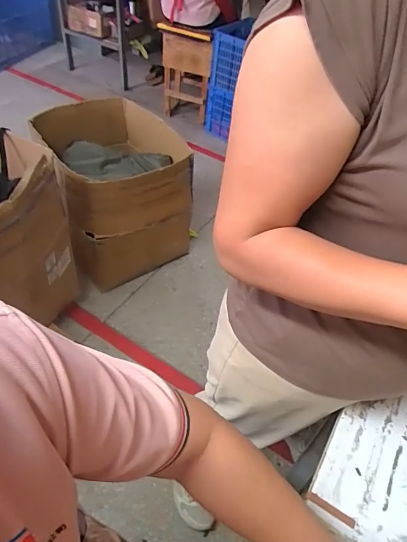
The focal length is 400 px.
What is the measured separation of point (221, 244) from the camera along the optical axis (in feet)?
1.40

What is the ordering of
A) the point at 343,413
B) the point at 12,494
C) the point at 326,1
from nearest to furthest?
the point at 12,494 → the point at 326,1 → the point at 343,413

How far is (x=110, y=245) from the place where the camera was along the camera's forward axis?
4.788ft

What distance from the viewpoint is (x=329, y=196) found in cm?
42.1

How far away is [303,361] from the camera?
0.52 metres

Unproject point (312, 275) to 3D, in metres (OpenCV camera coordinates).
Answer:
(0.104, 0.005, 0.385)

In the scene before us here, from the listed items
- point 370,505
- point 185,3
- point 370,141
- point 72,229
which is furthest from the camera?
point 185,3

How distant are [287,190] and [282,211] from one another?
0.070ft

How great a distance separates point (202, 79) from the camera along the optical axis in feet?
7.98

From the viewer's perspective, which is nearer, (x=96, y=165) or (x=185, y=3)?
(x=96, y=165)

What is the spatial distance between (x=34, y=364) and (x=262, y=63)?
298mm

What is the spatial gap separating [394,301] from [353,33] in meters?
0.22

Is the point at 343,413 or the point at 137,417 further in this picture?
the point at 343,413

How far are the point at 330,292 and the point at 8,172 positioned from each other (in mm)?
1087

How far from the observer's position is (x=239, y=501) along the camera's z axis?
385mm

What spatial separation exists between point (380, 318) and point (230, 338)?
10.69 inches

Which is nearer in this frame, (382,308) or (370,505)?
(382,308)

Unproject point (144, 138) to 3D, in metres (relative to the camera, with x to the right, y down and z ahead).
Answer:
(-0.258, -0.580, 1.755)

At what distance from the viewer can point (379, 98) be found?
0.32 meters

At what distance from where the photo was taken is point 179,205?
1.50m

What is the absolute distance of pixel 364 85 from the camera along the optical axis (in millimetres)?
316

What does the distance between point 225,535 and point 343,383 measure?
82.1cm

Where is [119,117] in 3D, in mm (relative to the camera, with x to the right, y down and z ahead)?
(-357, -654, 1708)
